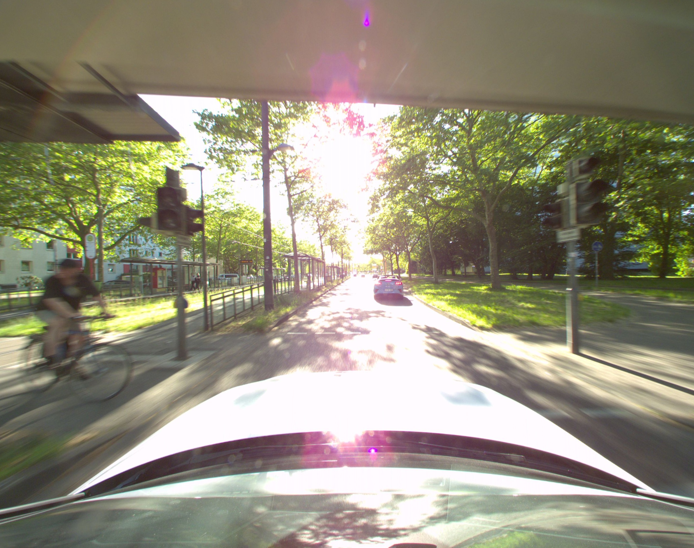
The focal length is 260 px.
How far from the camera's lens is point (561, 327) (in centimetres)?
676

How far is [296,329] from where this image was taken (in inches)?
282

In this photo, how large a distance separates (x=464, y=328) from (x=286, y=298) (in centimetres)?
760

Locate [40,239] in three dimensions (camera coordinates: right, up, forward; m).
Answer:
(-32.76, 3.38, 27.34)

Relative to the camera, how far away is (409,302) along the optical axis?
44.8 ft

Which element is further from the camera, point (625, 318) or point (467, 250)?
point (467, 250)

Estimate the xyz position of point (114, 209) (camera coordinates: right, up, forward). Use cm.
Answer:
(-2348, 612, 2574)

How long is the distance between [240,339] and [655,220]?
110 ft

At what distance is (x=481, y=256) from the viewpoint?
99.8 feet

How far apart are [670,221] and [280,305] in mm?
32289

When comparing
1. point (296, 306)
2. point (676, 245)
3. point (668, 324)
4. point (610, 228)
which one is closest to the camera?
point (668, 324)

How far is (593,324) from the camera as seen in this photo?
6961 mm

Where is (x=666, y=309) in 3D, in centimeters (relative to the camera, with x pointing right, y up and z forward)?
(1025, -121, 845)

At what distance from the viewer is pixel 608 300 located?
10128 mm

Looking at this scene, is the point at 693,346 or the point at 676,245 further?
the point at 676,245

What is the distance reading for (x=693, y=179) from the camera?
1456 centimetres

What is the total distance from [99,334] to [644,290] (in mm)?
20049

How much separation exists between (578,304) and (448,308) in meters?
4.85

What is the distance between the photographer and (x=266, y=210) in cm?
974

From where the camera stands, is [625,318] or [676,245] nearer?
[625,318]

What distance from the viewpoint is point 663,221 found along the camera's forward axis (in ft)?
72.0

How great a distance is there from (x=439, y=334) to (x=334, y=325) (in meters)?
2.93

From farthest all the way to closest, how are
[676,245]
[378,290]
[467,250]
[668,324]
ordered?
1. [467,250]
2. [676,245]
3. [378,290]
4. [668,324]
